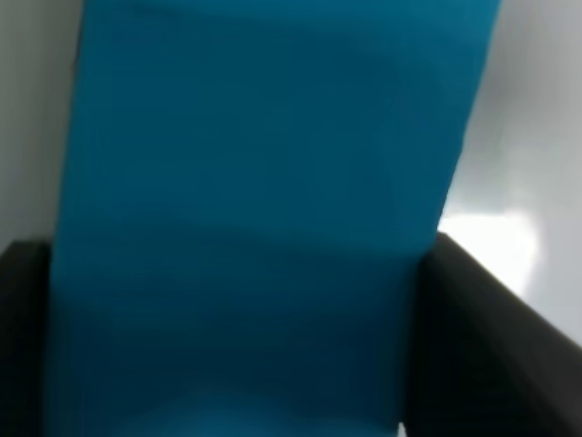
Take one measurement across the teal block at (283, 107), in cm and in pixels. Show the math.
Actual size: about 5.0 cm
Edge pixels: (74, 87), (465, 126)
Apparent size = sqrt((465 - 74)^2 + (126 - 87)^2) = 393 px
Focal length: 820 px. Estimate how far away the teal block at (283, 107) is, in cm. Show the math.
Depth = focal length * actual size / apparent size = 820 * 5.0 / 393 = 10.4 cm
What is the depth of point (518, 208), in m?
0.123
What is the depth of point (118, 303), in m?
0.110
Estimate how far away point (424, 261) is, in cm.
11.0
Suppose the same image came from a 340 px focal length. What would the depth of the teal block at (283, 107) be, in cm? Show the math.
Depth = focal length * actual size / apparent size = 340 * 5.0 / 393 = 4.3 cm
